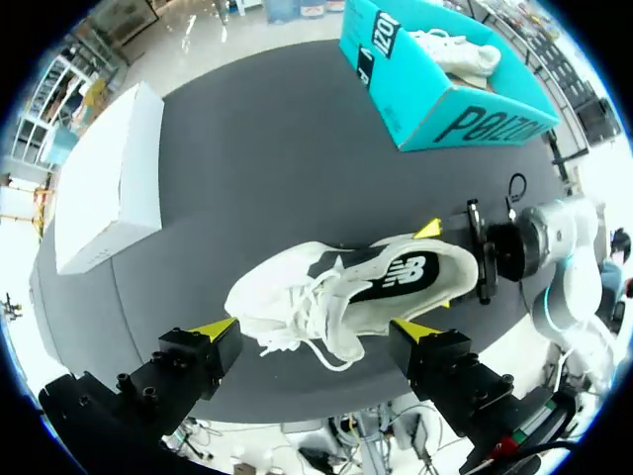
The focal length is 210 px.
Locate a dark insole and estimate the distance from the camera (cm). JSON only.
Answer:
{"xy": [401, 278], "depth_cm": 24.0}

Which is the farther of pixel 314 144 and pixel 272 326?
pixel 314 144

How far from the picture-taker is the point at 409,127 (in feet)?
0.723

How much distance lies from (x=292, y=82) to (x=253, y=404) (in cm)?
56.4

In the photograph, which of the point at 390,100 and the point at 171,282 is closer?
the point at 390,100

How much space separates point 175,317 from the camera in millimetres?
276

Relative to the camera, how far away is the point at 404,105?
20.9 cm

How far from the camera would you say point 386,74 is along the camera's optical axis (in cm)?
20.5

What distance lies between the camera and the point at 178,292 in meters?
0.277

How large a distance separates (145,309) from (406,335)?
41.6cm

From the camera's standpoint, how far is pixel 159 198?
0.919ft

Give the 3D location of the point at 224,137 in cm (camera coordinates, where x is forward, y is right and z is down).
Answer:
(28.2, -15.0, -17.0)

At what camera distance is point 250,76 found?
11.21 inches

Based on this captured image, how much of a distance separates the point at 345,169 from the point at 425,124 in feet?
0.423

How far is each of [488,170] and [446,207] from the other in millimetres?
147

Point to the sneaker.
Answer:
(336, 298)

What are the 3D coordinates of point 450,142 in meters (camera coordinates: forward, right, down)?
(0.260, 0.216, -0.161)

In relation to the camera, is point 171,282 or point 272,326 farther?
point 171,282

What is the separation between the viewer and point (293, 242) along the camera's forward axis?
0.909ft
